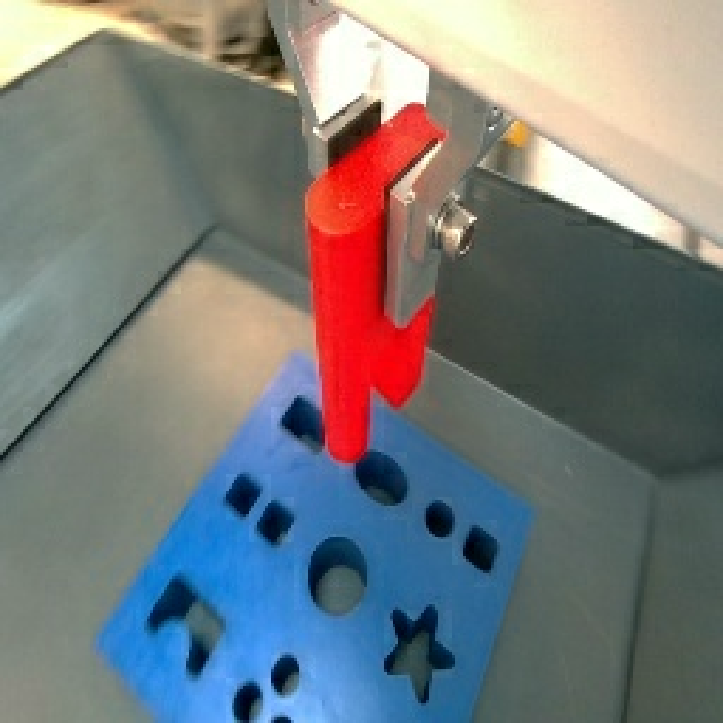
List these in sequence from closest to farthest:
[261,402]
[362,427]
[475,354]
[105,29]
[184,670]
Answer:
[362,427] < [184,670] < [261,402] < [475,354] < [105,29]

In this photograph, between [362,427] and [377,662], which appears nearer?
[362,427]

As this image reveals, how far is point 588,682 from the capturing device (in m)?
0.321

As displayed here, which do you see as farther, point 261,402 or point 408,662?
point 261,402

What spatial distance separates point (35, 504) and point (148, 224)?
25.0 centimetres

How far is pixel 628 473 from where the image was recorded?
399mm

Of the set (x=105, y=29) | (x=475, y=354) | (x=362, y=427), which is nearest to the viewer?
(x=362, y=427)

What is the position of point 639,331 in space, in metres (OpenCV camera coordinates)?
(0.229, -0.018, 0.350)

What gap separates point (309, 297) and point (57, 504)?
0.938 feet

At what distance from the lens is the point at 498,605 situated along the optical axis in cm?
30.1

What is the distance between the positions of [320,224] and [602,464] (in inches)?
15.20

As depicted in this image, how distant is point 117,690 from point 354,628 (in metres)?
0.183

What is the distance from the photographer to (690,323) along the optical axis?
0.328 m

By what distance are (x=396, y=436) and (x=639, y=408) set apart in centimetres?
21.2

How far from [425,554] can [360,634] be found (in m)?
0.062

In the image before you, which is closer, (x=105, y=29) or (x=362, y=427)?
(x=362, y=427)

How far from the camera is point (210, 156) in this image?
20.14 inches

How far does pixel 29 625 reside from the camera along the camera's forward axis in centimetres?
34.4

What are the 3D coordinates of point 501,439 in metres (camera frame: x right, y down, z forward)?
(0.140, 0.055, 0.416)

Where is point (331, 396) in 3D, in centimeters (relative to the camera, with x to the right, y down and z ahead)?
(-0.8, 1.0, 16.0)

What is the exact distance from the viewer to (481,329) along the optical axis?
426 mm

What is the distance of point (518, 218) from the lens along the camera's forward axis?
365 mm

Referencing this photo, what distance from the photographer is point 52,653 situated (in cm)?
33.4
